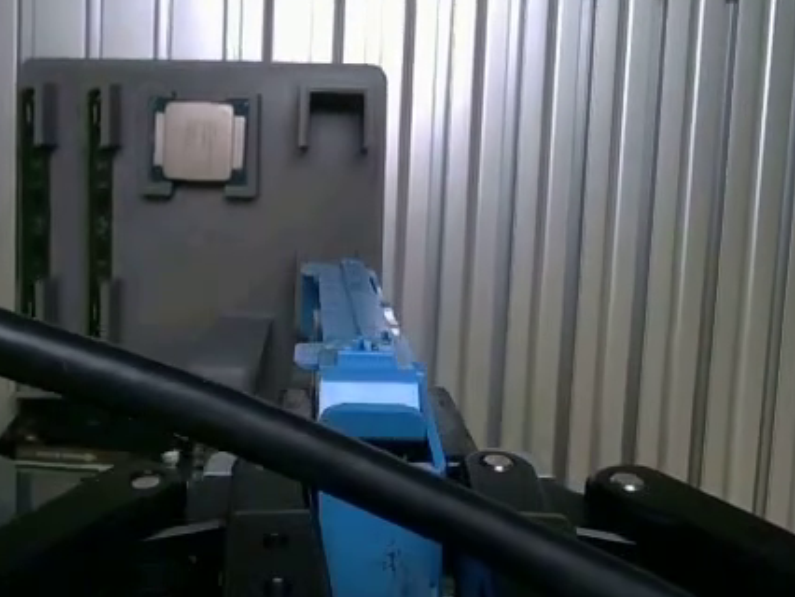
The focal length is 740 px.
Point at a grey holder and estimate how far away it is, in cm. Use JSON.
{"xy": [200, 213], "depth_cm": 41.2}
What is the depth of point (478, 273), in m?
0.420
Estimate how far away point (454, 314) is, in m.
0.422
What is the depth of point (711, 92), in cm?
41.3
